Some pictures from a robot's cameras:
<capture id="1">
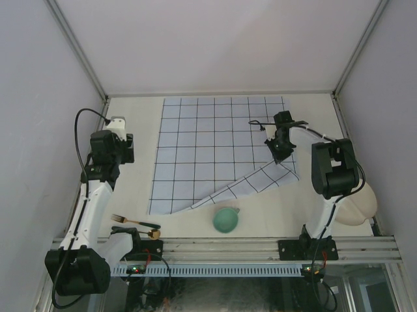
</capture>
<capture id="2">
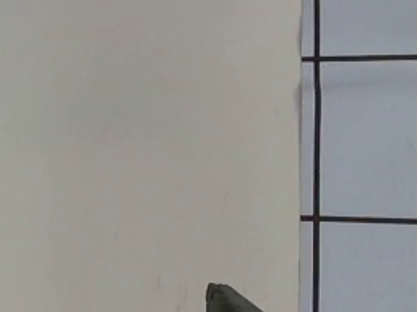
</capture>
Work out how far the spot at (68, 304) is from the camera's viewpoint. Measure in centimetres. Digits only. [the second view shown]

31.0

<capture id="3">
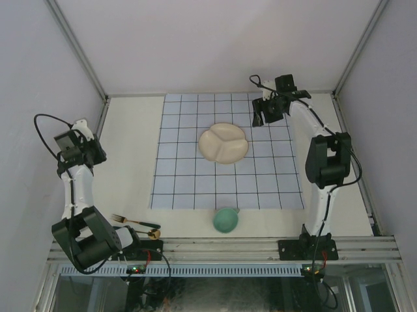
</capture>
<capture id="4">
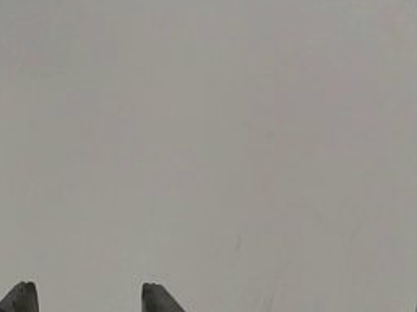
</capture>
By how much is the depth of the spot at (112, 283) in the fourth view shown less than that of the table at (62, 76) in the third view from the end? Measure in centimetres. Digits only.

5.3

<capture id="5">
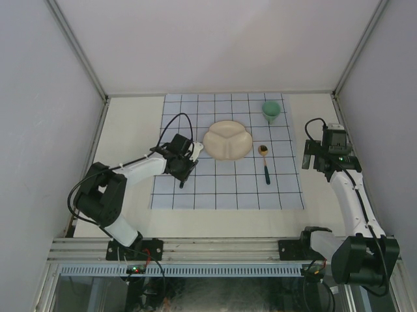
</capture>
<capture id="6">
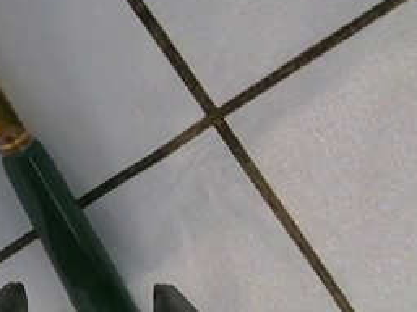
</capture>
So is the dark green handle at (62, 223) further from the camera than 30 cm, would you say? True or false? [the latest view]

False.

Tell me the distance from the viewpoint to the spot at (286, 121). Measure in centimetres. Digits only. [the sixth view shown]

14.9

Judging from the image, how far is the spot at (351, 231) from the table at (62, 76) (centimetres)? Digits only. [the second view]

16.8

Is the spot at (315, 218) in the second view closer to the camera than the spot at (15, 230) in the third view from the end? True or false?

False.

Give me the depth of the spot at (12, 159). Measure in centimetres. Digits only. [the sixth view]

13.8

